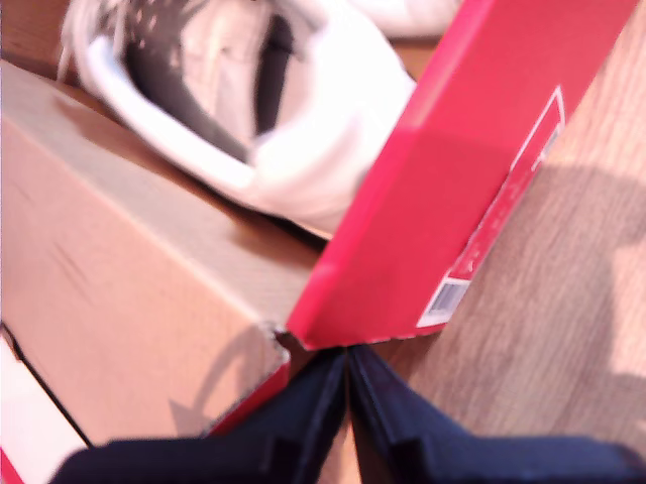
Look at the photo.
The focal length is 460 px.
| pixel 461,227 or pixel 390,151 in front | pixel 390,151 |
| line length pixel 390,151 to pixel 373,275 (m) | 0.031 |
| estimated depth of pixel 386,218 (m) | 0.098 |
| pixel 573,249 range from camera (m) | 0.175 |
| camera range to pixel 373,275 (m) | 0.107 |
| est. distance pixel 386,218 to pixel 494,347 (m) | 0.112 |
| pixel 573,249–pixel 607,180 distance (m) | 0.028 |
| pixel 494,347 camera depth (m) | 0.184 |
